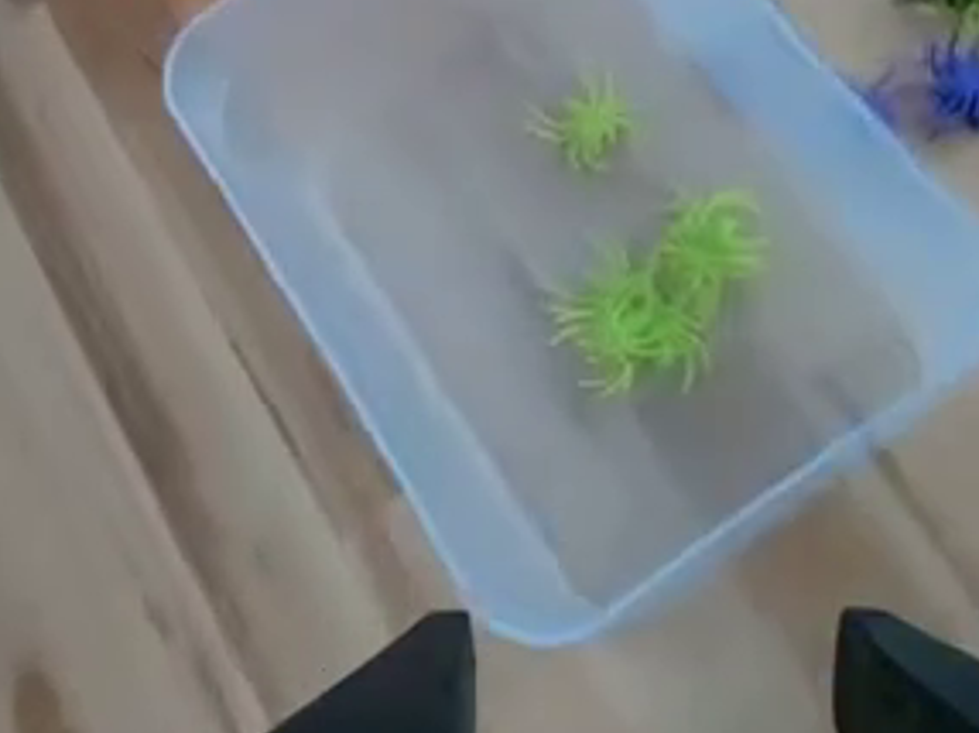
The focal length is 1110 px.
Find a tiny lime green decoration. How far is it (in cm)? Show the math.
Pixel: (638, 316)
Edges: (587, 362), (761, 240)
Apparent size = √((761 - 587)² + (362 - 240)²) = 213 px
True size ≈ 5.7 cm
Depth = focal length × true size / apparent size = 1110 × 5.7 / 213 = 29.7 cm
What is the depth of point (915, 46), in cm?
29.5
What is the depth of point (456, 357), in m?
0.315
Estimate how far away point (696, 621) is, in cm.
28.3
